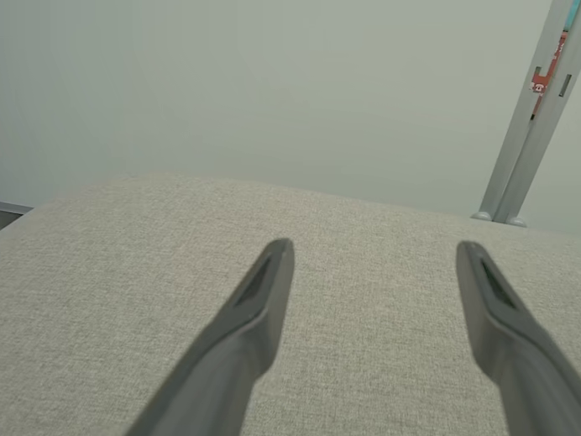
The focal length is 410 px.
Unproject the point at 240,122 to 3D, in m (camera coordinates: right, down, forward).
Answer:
(-0.081, -0.165, 0.734)

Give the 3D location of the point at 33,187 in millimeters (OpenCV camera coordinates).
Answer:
(-503, -59, 898)

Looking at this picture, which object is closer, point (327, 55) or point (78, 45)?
point (327, 55)

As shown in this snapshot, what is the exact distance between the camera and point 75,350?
247mm

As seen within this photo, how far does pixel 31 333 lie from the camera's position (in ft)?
0.851

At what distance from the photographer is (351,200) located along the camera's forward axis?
0.435m

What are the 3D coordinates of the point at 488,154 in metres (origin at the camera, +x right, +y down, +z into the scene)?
(0.338, -0.111, 0.660)

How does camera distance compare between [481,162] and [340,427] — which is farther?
[481,162]

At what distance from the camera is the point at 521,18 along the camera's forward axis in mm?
556

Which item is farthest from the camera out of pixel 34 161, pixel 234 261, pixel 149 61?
pixel 34 161

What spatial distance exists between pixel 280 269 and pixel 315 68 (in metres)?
0.622

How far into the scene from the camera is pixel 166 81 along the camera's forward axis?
28.70 inches

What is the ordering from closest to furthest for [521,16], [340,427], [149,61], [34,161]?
[340,427] → [521,16] → [149,61] → [34,161]

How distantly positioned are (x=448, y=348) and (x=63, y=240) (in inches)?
11.76

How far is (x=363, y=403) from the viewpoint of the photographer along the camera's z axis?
8.47 inches

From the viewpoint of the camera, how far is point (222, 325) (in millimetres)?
80

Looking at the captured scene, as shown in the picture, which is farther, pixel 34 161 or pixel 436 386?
pixel 34 161

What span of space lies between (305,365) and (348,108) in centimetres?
52.5

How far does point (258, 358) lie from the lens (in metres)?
0.081

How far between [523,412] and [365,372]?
0.178 metres

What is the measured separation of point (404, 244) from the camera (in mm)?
353

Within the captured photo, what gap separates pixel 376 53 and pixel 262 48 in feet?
0.589

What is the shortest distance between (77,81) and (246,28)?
0.316 m
